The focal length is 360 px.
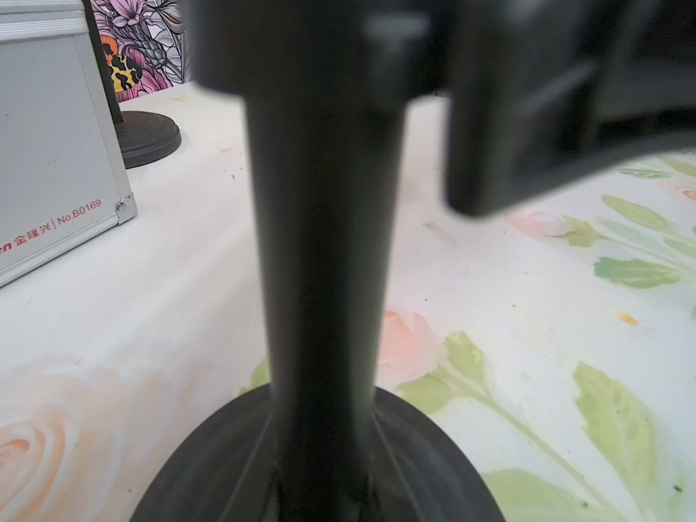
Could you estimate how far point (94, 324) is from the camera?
17.4 cm

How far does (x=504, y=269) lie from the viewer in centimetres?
23.0

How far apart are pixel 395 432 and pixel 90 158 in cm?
21.4

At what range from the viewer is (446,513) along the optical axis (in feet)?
0.40

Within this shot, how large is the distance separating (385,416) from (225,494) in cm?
6.1

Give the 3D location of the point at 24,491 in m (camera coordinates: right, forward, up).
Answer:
(-0.108, 0.120, -0.071)

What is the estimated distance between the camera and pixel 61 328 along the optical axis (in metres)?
0.17

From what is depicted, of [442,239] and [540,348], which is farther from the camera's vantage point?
[442,239]

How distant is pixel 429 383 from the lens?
0.16m

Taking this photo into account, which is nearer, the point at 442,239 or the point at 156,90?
the point at 442,239

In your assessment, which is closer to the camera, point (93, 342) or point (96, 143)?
point (93, 342)

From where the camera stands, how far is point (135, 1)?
0.47 metres

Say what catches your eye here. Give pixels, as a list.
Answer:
- thin black metal stand pole [323,248]

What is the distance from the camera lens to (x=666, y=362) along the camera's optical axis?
7.22 inches

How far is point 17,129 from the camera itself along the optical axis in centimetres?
16.4

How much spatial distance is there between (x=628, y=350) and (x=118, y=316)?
25.0 centimetres

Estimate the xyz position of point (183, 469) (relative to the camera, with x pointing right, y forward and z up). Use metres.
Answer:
(-0.057, 0.126, -0.066)

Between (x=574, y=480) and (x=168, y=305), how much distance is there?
0.19 metres
